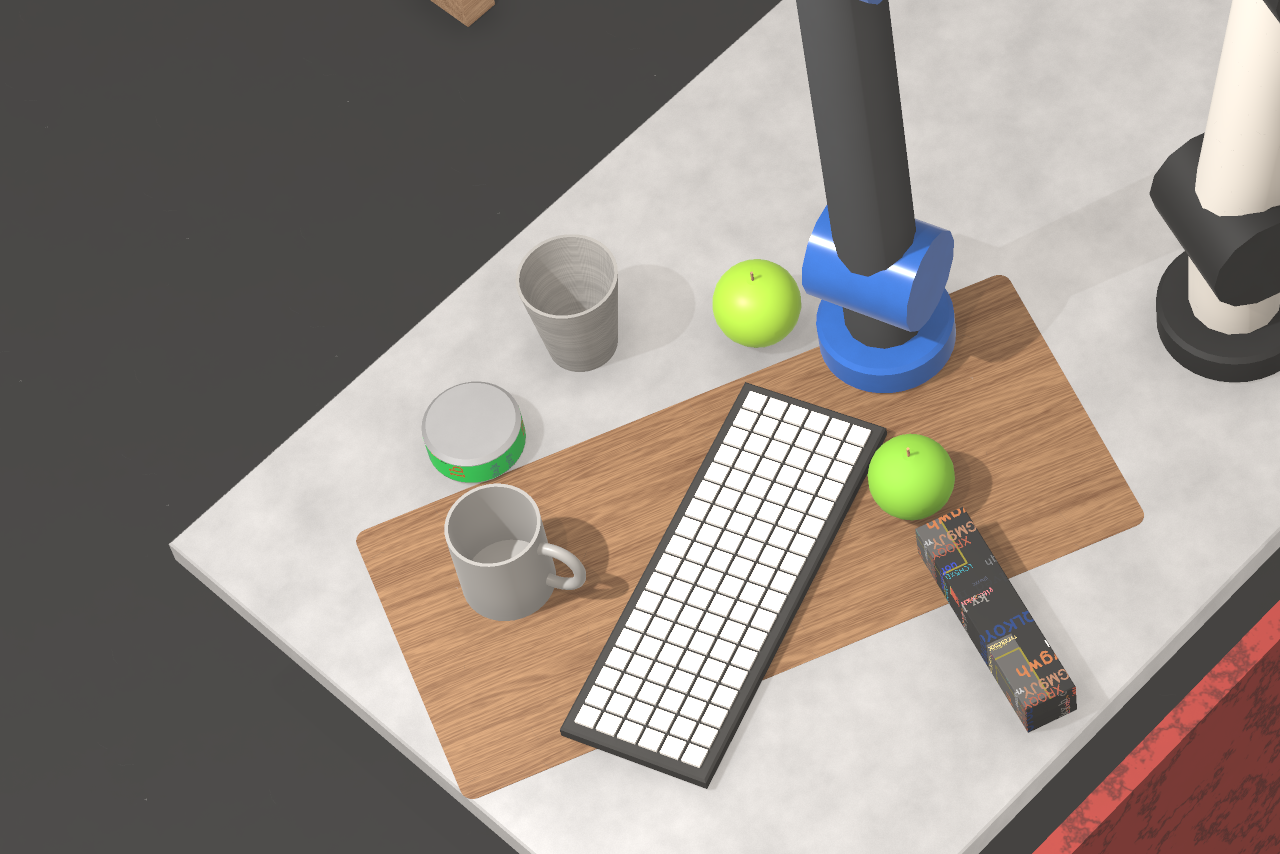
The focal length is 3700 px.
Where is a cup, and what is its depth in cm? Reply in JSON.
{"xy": [572, 299], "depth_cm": 318.5}
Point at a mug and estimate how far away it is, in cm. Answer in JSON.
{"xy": [505, 553], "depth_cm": 307.6}
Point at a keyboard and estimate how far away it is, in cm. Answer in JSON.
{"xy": [724, 585], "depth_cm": 301.7}
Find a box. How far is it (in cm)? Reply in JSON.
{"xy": [996, 619], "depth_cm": 294.3}
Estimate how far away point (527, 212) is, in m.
4.239
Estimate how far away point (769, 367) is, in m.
3.149
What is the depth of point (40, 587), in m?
4.043
